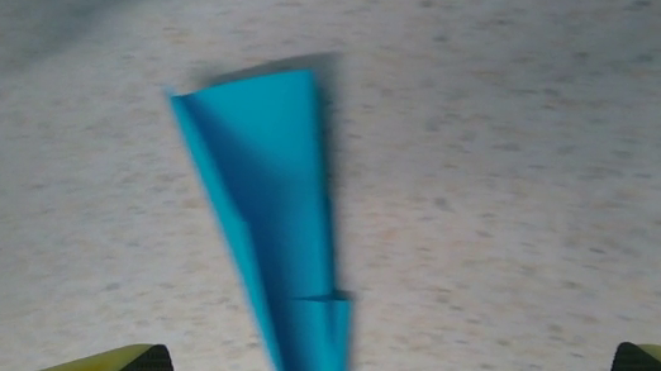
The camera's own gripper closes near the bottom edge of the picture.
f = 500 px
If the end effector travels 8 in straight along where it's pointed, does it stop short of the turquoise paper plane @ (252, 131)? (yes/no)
No.

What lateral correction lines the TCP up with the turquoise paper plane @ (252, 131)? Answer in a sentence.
The lateral move that lines the hand up with the turquoise paper plane @ (252, 131) is 6.0 cm to the left.

